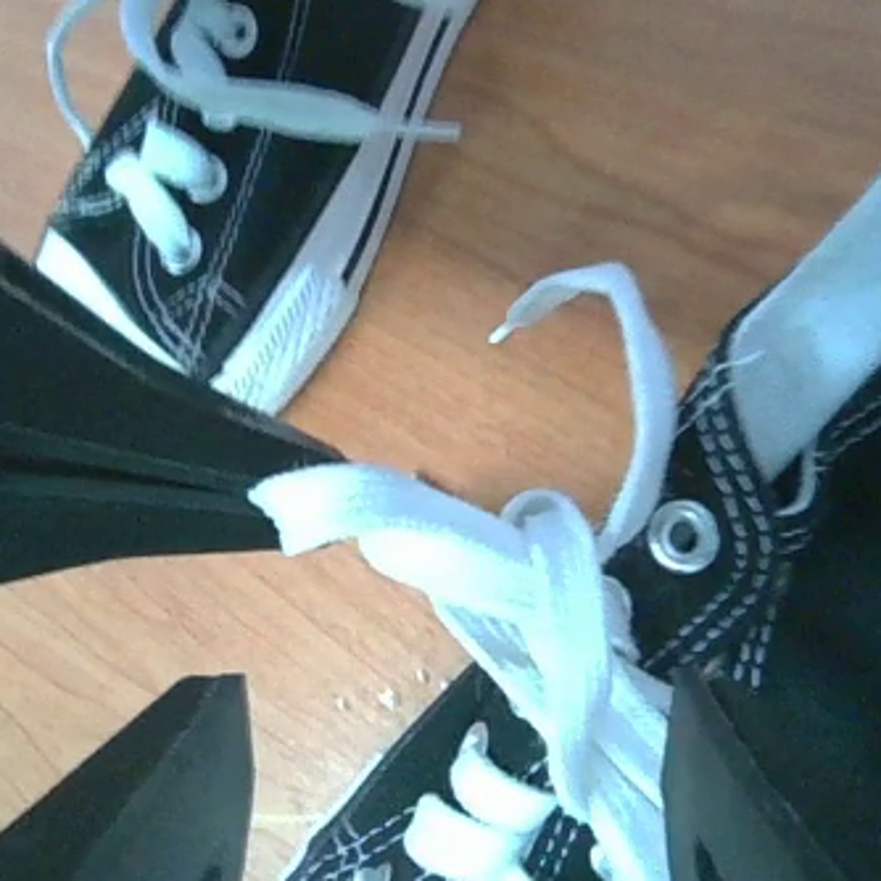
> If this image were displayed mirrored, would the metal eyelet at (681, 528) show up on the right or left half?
left
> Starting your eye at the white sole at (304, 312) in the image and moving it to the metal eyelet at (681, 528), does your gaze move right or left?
right
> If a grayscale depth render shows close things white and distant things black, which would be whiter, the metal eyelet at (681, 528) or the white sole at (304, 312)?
the metal eyelet
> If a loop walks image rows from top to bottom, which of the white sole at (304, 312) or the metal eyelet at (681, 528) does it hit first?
the white sole
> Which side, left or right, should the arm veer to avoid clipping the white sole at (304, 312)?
right
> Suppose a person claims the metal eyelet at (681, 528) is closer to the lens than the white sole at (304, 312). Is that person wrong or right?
right
